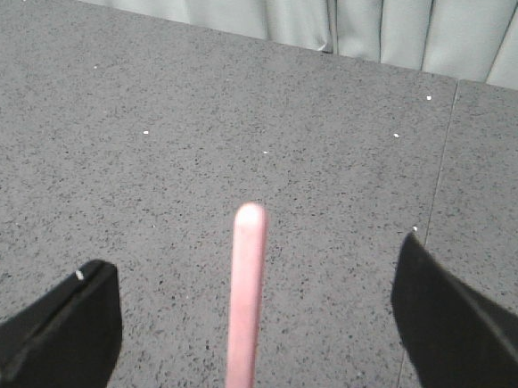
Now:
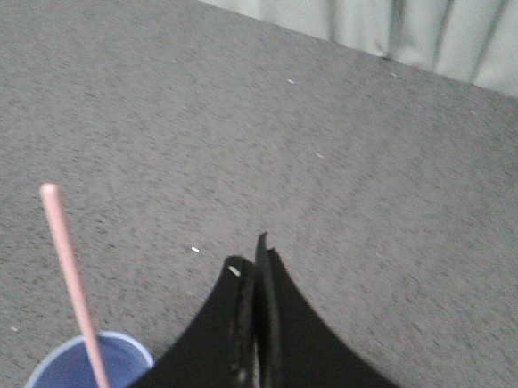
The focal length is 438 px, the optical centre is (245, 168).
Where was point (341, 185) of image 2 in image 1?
[292, 181]
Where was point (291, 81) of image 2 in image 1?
[228, 80]
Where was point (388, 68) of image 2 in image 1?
[331, 61]
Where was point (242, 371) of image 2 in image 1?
on the gripper
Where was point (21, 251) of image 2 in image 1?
out of view
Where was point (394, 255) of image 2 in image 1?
[362, 254]
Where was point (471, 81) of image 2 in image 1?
[421, 68]
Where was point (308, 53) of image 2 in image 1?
[247, 53]
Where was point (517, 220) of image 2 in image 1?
[495, 203]
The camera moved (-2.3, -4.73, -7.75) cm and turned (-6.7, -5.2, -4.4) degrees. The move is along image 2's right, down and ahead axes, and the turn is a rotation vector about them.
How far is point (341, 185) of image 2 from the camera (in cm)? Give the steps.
Same point in image 1: (292, 181)
Lens distortion: small
With the camera's turn undone = (292, 181) rotated by (6.7, 5.2, 4.4) degrees = (334, 135)
Disparity in y = 135 − 185 = -50 px
Pixels from centre = 135 − 168 = -33 px
Depth = (focal length × move down − pixels from centre × move ahead) ÷ disparity = (438 × (-4.73) − (-33) × (-7.75)) ÷ (-50) = (-2071.74 − 255.75) ÷ (-50) = -2327.49 ÷ (-50) = 46.5 cm
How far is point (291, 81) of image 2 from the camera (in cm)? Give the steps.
Same point in image 1: (228, 80)
Lens distortion: small
With the camera's turn undone = (228, 80) rotated by (6.7, 5.2, 4.4) degrees = (277, 25)
Disparity in y = 25 − 81 = -56 px
Pixels from centre = 25 − 168 = -143 px
Depth = (focal length × move down − pixels from centre × move ahead) ÷ disparity = (438 × (-4.73) − (-143) × (-7.75)) ÷ (-56) = (-2071.74 − 1108.25) ÷ (-56) = -3179.99 ÷ (-56) = 56.8 cm
